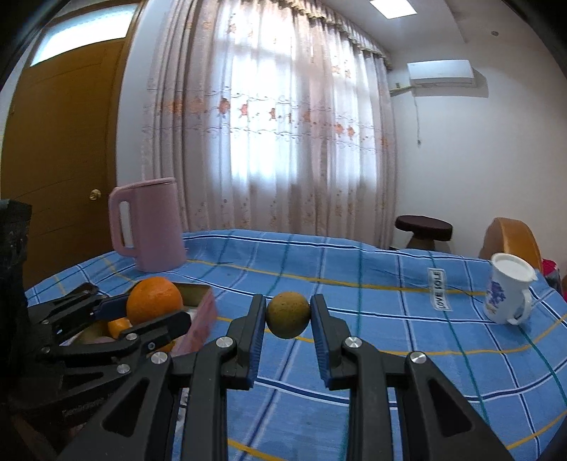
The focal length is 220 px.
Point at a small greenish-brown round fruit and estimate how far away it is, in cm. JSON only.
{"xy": [287, 314], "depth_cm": 11.0}
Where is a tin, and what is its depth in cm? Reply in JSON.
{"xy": [203, 312], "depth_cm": 25.9}
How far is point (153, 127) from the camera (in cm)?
79.3
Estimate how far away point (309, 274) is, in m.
0.420
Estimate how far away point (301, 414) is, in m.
0.156
